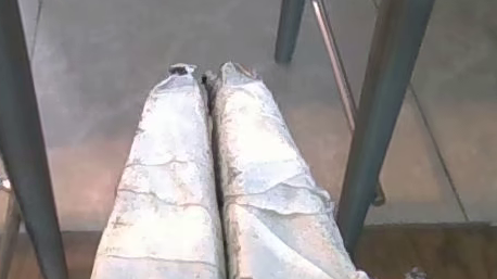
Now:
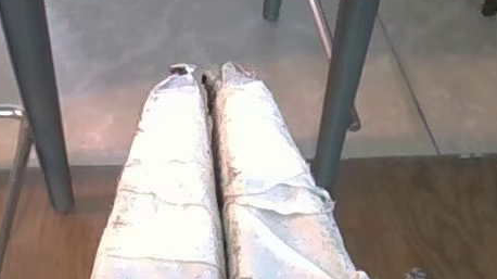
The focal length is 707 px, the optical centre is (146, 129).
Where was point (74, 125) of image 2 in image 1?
[69, 183]
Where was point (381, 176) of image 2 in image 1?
[404, 246]
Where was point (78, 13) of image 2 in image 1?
[76, 52]
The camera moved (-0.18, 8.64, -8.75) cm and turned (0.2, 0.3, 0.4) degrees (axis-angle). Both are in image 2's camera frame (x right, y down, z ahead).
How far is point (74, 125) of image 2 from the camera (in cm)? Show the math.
Same point in image 1: (69, 183)
Lens distortion: small
With the camera's turn undone = (69, 183) rotated by (-0.2, -0.3, -0.4) degrees = (66, 186)
Disparity in y = 186 - 125 = 61 px
Pixels from centre = 186 - 129 = 57 px
Depth = (focal length × move down - pixels from centre × move ahead) / disparity = (707 × 8.64 - 57 × (-8.75)) / 61 = (6108.48 - (-498.75)) / 61 = 6607.23 / 61 = 108.3 cm
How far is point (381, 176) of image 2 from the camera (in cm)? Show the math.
Same point in image 1: (404, 246)
Lens distortion: small
With the camera's turn undone = (404, 246) rotated by (-0.2, -0.3, -0.4) degrees = (401, 247)
Disparity in y = 247 - 176 = 71 px
Pixels from centre = 247 - 129 = 118 px
Depth = (focal length × move down - pixels from centre × move ahead) / disparity = (707 × 8.64 - 118 × (-8.75)) / 71 = (6108.48 - (-1032.5)) / 71 = 7140.98 / 71 = 100.6 cm
